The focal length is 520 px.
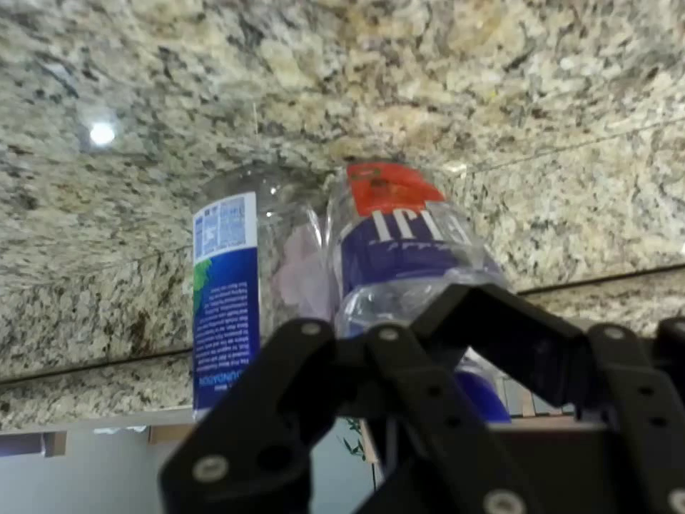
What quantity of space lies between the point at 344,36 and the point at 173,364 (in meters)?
0.254

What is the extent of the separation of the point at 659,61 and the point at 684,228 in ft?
0.273

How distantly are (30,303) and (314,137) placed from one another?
33.4 centimetres

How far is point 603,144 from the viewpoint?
0.275 m

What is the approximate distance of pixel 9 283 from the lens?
0.450 meters

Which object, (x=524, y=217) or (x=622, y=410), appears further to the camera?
(x=524, y=217)

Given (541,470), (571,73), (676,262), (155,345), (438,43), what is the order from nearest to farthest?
(541,470) < (438,43) < (571,73) < (676,262) < (155,345)

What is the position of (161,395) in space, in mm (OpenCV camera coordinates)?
(-120, 93, 358)

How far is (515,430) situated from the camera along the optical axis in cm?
9.2

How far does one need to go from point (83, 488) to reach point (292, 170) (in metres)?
4.330

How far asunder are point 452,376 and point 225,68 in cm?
15.9

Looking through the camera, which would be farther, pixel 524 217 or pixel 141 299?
pixel 141 299

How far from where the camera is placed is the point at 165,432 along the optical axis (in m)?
4.739

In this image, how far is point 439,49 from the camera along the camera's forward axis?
0.202m

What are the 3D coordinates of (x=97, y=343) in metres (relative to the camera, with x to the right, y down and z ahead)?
(-0.185, 0.065, 0.412)

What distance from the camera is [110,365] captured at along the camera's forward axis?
0.400m

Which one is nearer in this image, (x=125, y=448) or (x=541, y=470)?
(x=541, y=470)

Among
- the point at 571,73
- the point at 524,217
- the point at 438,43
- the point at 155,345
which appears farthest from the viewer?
the point at 155,345

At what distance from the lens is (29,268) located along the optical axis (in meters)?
0.415

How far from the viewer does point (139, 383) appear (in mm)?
366

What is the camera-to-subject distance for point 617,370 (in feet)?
0.327

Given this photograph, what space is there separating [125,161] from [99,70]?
0.238 ft

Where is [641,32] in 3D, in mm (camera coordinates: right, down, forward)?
(117, -88, 197)
